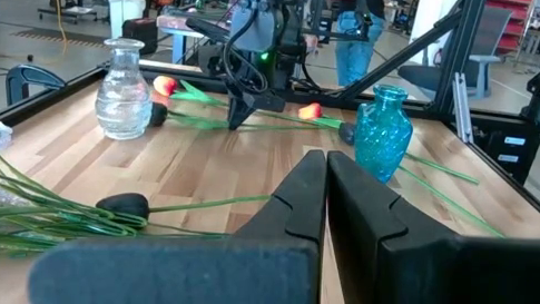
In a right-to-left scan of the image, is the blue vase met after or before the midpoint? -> before
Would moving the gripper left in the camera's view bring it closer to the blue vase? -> no
